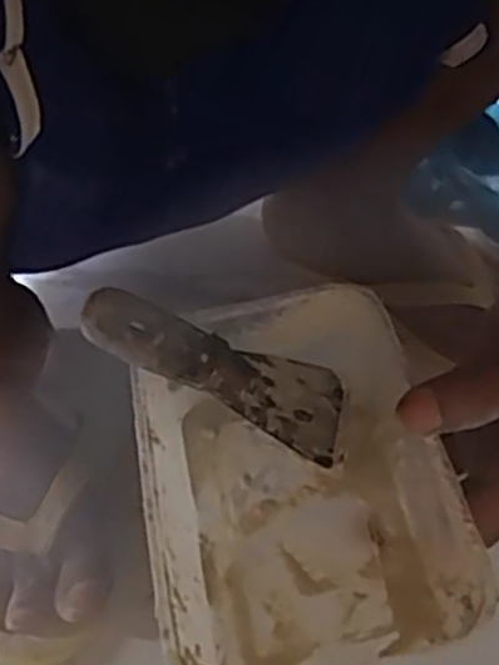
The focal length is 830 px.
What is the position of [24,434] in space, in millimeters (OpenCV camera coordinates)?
(-129, 58, 496)

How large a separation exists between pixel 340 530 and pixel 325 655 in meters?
0.051

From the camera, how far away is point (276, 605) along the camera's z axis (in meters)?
0.351

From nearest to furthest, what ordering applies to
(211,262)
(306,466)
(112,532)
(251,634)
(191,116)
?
(251,634), (306,466), (191,116), (112,532), (211,262)

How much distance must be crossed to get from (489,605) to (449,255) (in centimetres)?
34.1

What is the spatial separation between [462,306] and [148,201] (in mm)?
224

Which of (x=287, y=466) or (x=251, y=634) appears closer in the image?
(x=251, y=634)

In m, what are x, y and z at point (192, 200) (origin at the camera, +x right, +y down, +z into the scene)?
(-0.035, -0.083, 0.516)

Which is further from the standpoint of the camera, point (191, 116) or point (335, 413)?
point (191, 116)

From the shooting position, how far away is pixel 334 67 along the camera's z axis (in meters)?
0.433

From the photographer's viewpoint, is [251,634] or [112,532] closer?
[251,634]

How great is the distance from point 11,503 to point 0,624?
0.062 m

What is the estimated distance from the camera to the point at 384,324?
1.218 feet

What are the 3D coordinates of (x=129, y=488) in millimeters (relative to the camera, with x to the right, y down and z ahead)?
(-68, 89, 495)

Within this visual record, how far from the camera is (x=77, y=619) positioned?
0.467m

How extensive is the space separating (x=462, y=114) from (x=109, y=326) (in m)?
0.275

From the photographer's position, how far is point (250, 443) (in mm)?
397

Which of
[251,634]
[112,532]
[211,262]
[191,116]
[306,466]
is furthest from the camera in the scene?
[211,262]

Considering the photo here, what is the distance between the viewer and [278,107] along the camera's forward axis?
0.452 meters

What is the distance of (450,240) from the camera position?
0.600m

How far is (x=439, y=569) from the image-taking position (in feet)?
1.098

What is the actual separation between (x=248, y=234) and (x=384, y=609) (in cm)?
37.6

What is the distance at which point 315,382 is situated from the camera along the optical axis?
0.404 meters
